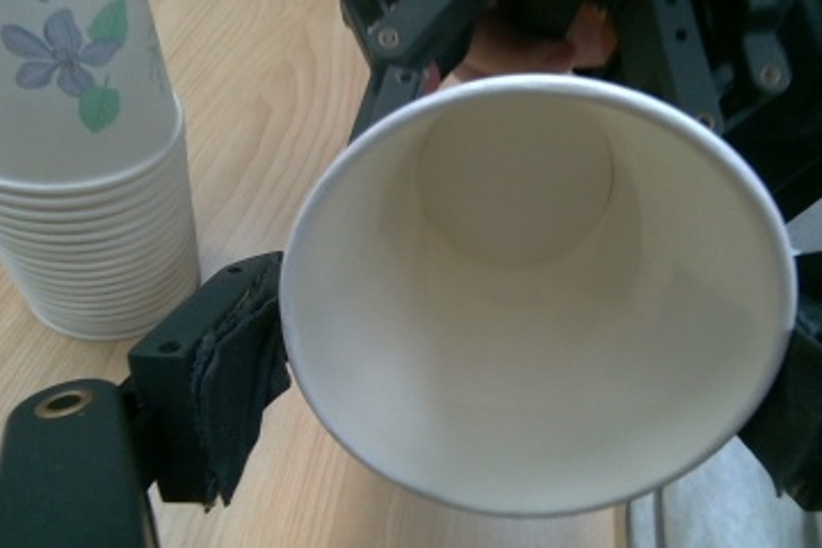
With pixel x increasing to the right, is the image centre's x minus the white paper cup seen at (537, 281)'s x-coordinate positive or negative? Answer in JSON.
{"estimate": "negative"}
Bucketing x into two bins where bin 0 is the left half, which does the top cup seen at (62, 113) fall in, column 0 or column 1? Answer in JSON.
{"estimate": "column 0"}
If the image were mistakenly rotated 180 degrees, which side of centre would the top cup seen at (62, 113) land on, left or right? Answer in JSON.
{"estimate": "right"}
